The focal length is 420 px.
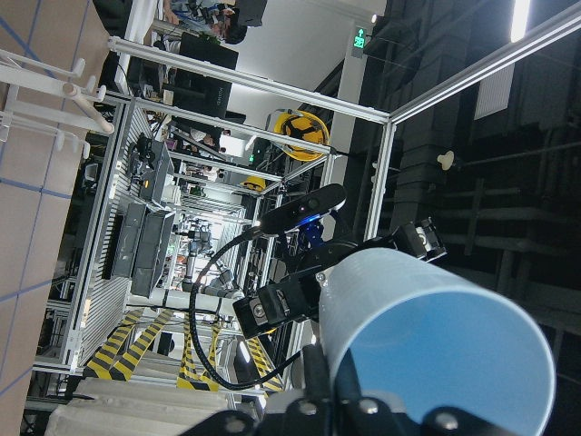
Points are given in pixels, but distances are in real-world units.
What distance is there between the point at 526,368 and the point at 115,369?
7.148 ft

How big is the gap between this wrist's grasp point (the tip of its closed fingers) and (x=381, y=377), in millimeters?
58

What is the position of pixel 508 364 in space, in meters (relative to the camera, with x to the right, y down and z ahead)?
(0.084, 0.056, 0.163)

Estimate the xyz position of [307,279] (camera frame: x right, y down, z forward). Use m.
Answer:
(0.010, 0.043, 0.307)

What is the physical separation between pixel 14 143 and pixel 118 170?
3.342 feet

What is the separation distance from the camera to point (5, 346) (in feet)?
3.113

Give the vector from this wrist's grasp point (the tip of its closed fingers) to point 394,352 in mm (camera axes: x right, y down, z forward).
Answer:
(39, 10, 52)

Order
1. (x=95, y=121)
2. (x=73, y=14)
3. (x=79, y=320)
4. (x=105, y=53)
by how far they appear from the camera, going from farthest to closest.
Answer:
(x=79, y=320) > (x=105, y=53) > (x=73, y=14) > (x=95, y=121)

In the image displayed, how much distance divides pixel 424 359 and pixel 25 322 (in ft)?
3.712

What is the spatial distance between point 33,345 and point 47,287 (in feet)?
0.524

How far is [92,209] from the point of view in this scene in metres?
1.750

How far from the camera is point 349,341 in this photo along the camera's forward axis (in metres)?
0.134

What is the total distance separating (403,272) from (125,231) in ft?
6.606

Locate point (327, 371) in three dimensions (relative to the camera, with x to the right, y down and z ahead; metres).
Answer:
(0.011, 0.050, 0.137)

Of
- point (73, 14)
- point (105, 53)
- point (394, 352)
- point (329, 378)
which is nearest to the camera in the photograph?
point (329, 378)

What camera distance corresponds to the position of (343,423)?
11.5cm

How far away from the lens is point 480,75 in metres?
0.950

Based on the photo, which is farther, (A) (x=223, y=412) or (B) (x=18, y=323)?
(B) (x=18, y=323)

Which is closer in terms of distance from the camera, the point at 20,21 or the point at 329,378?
the point at 329,378

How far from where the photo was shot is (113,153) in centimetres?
171.7

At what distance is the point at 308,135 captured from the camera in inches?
79.04

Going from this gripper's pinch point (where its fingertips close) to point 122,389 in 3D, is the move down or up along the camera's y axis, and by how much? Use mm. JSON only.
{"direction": "down", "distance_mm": 908}

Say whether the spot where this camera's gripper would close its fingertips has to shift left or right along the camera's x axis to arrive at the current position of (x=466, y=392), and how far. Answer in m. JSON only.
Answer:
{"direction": "right", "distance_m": 0.062}

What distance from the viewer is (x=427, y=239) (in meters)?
0.278

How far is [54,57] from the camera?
884 mm

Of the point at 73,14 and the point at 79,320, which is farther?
the point at 79,320

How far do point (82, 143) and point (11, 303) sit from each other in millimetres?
468
